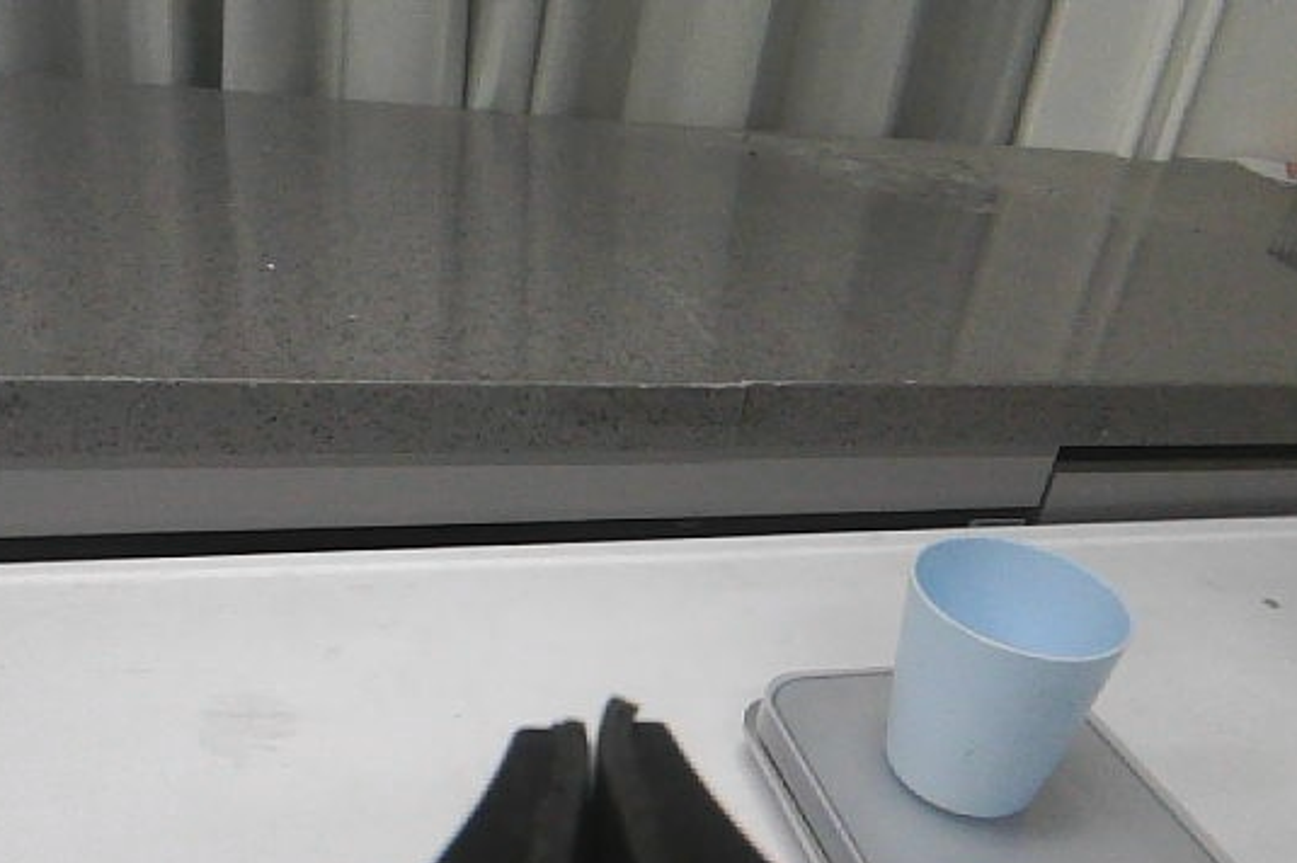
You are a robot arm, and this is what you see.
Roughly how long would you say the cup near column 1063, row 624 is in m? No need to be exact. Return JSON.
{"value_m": 0.10}
